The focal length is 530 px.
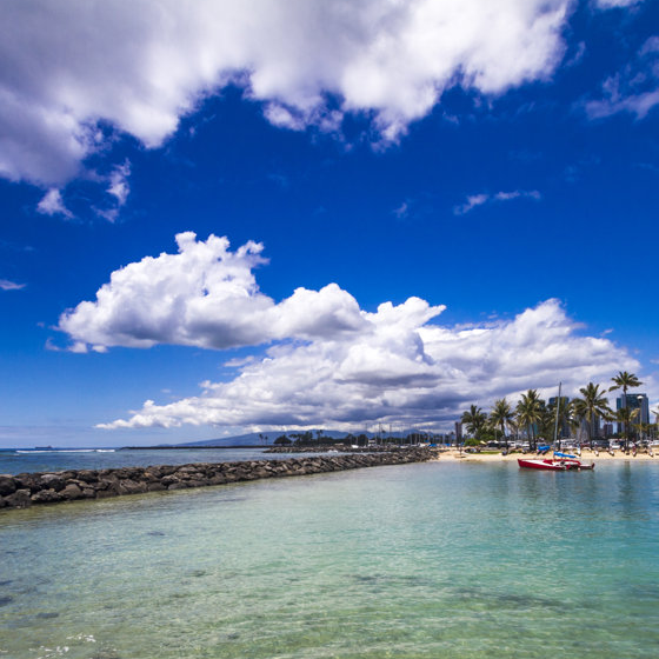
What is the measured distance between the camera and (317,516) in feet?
72.3

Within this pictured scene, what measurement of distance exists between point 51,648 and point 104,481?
29.8 m

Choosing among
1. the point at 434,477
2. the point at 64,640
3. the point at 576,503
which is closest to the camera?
the point at 64,640

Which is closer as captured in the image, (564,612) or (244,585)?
(564,612)

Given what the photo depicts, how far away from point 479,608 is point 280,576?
4.56 metres

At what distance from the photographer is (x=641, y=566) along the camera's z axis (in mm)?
11242

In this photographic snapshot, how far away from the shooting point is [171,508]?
26.2 meters

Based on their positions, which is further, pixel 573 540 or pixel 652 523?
pixel 652 523

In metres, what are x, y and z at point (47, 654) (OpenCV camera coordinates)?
(-3.89, 4.57, 7.04)

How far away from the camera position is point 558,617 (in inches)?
312

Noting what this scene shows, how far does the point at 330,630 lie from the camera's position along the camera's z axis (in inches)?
302

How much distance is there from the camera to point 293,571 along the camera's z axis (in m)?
11.5

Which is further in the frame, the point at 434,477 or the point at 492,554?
the point at 434,477

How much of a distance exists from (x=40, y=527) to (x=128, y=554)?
7.73 meters

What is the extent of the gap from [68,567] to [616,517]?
20.0 metres

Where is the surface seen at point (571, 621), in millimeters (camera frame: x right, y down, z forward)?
(3970, 4805, 7687)

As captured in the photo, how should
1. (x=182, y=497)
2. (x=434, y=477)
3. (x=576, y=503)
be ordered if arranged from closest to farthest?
(x=576, y=503) → (x=182, y=497) → (x=434, y=477)

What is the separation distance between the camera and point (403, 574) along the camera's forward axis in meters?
11.0

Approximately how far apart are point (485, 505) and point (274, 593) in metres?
19.0

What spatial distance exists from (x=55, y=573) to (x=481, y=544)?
1125cm

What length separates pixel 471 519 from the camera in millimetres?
20456

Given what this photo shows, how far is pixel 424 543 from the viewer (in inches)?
591

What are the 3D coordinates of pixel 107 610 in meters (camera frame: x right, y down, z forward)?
(-3.89, 5.03, 9.02)
